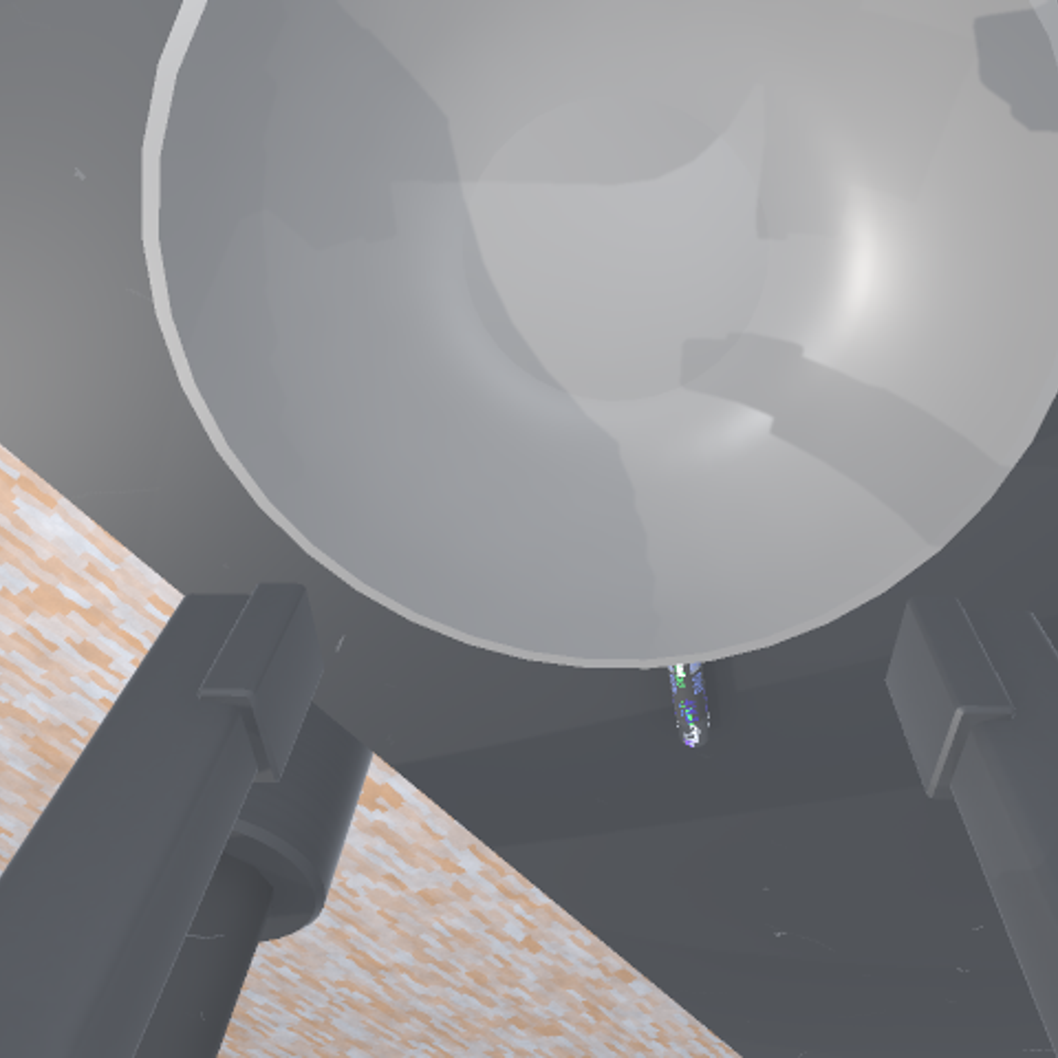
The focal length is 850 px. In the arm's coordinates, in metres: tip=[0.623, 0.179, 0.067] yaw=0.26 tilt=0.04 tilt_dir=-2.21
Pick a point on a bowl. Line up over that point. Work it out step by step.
Bowl: pixel (620, 296)
Going straight down, the gripper lands at: (624, 299)
Error right in the image: about -0.001 m
Error up in the image: about 0.000 m
Image right, in the arm's axes = (cos(yaw), sin(yaw)) = (cos(0.26), sin(0.26)) = (0.966, 0.257)
Image up, in the arm's axes = (-sin(yaw), cos(yaw)) = (-0.257, 0.966)
Move = error right * image right + error up * image up = -0.001 * (0.966, 0.257) + 0.000 * (-0.257, 0.966) = (-0.001, 0.000) m
New position = tip + move = (0.623, 0.179) + (-0.001, 0.000) = (0.622, 0.179) m
Distance to move = sqrt((-0.001)^2 + 0.000^2) = 0.001 m
Lined up before the move (within 0.02 m)? 0.001 < 0.02, so yes
